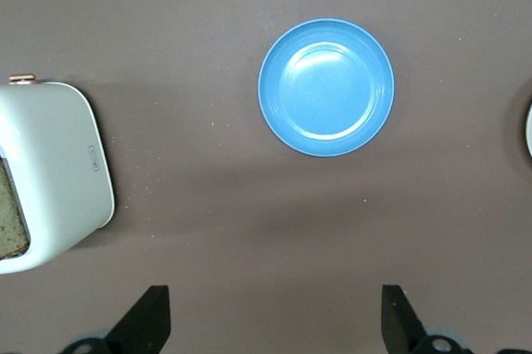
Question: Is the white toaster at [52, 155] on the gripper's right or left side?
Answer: left

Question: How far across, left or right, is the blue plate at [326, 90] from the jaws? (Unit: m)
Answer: right 0.050 meters

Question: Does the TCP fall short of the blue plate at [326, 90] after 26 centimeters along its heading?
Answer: yes

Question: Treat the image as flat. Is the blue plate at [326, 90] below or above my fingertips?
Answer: above

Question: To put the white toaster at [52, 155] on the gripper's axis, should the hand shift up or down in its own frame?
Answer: up

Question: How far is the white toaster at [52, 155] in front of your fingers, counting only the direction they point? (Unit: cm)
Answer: 27.2 centimeters

